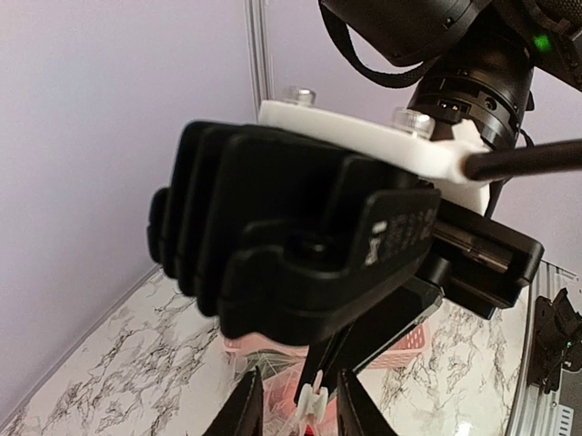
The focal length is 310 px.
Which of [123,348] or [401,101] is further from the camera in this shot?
[401,101]

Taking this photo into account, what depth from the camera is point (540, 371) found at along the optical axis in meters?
0.369

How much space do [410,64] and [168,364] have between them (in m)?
0.516

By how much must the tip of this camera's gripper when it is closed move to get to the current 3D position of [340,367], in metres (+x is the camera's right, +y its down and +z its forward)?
(0.017, 0.006, 0.023)

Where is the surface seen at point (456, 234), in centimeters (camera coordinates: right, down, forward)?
(5.3, 0.4, 9.2)

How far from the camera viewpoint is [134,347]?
0.461m

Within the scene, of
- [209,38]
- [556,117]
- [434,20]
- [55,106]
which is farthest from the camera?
[209,38]

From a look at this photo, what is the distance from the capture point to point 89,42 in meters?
0.334

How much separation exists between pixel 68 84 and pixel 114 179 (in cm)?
18.8

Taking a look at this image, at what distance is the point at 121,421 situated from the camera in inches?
14.20

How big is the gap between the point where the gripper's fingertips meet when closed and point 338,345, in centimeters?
2.6

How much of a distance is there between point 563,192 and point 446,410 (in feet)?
1.518

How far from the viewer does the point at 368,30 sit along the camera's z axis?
0.340 ft

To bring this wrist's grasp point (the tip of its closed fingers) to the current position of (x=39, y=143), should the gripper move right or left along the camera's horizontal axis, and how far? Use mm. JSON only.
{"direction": "left", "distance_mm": 377}

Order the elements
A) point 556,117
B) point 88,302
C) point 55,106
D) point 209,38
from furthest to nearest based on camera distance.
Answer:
point 209,38, point 88,302, point 556,117, point 55,106

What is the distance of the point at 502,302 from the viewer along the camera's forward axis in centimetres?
9.3

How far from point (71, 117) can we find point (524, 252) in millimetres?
530

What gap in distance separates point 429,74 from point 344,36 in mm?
44

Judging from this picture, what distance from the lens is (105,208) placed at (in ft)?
1.549

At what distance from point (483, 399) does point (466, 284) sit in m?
0.432

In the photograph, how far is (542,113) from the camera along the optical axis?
15.69 inches

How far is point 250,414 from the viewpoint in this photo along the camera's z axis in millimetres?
76

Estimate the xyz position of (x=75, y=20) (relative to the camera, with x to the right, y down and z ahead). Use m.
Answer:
(-0.322, -0.296, 0.296)

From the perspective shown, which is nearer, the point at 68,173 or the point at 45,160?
the point at 45,160

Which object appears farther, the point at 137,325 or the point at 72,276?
the point at 137,325

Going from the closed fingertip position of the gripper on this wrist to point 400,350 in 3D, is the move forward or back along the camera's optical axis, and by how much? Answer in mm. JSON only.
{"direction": "forward", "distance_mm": 277}

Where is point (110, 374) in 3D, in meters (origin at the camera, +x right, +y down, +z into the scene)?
(-0.321, 0.260, 0.420)
